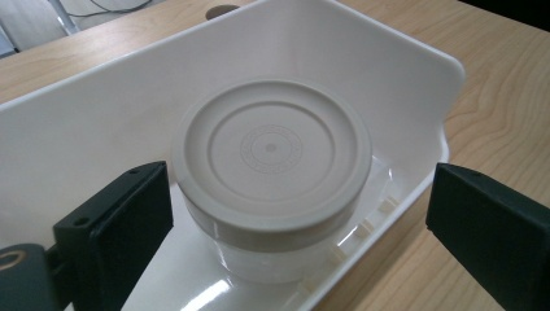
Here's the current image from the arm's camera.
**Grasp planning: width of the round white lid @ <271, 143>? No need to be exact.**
7 cm, roughly.

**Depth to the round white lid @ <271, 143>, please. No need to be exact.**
I'd say 12 cm.

